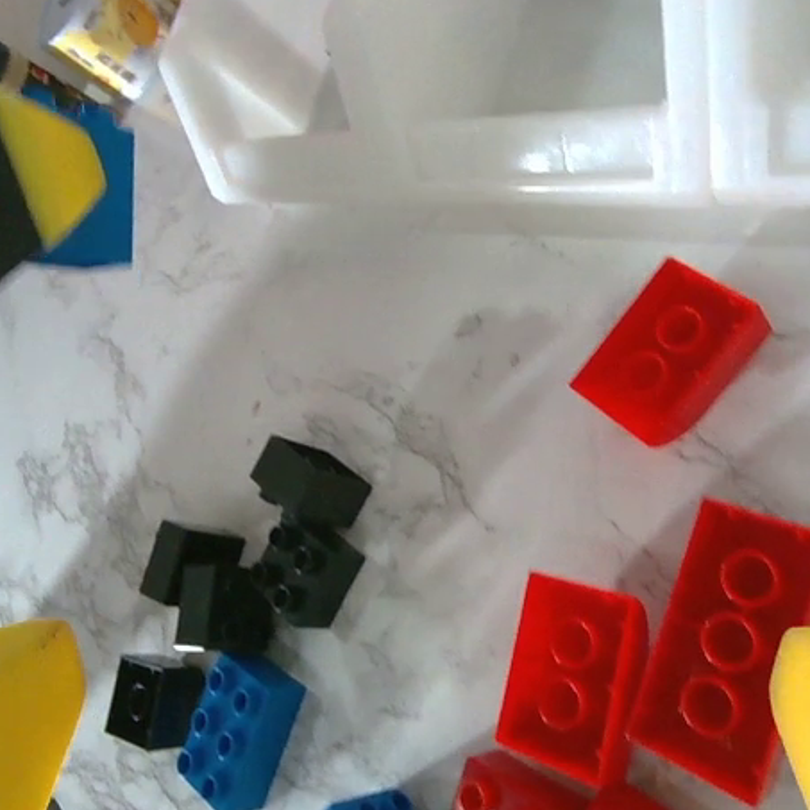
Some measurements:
Q: Does the small blue brick at (242, 719) sit on the left-hand side of the gripper in this picture?
A: yes
Q: Along the direction of approach, how far does the small blue brick at (242, 719) lie ahead of the tips?
A: 11.0 cm from the fingertips.
Q: Camera frame question: should the TCP go up or down to point at the small blue brick at (242, 719)?
A: Move the hand down.
